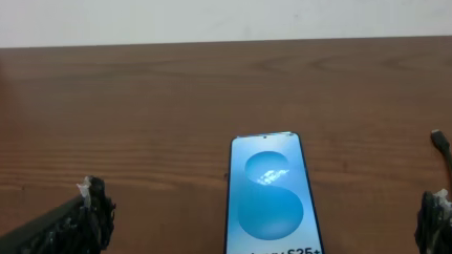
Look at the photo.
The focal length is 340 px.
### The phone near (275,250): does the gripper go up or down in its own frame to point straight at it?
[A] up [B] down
[B] down

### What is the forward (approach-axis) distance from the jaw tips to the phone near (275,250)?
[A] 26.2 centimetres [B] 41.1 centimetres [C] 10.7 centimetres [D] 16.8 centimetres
[C] 10.7 centimetres

